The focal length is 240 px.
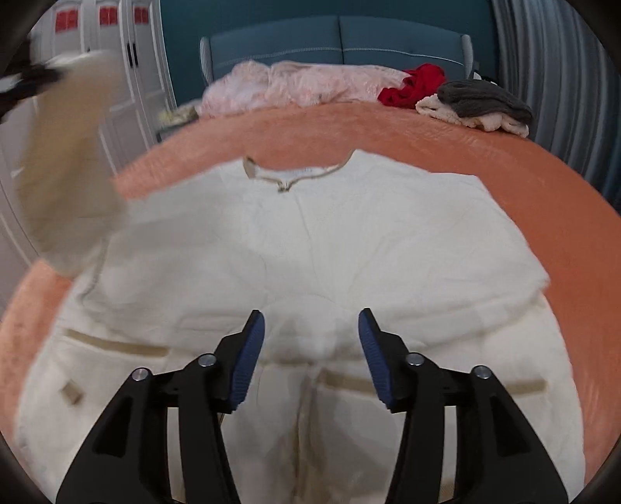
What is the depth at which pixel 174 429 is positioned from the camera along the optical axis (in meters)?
0.091

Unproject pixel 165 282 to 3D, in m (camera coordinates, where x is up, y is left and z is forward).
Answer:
(-0.028, 0.137, 0.192)

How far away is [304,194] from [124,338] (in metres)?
0.246

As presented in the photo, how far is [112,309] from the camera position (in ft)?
0.542

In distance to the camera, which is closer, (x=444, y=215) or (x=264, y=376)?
(x=264, y=376)

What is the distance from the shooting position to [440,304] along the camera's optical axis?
147mm

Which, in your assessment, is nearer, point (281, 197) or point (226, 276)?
point (226, 276)

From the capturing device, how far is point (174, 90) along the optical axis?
1.397m

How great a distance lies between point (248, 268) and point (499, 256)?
221 mm

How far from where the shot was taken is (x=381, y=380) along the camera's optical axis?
7.4 centimetres

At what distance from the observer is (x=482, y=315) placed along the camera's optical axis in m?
0.132

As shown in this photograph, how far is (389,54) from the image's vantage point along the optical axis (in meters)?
1.067

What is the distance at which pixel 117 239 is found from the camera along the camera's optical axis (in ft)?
0.794

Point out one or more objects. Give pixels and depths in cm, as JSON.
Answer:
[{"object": "orange bed", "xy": [427, 128], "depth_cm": 58.9}, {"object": "cream jacket", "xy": [311, 240], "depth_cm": 21.7}]

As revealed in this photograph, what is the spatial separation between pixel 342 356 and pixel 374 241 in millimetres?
107

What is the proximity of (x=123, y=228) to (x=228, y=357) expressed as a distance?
0.306 metres

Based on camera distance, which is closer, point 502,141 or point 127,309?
point 127,309

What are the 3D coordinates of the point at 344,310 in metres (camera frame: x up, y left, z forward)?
(-0.040, -0.023, 0.158)
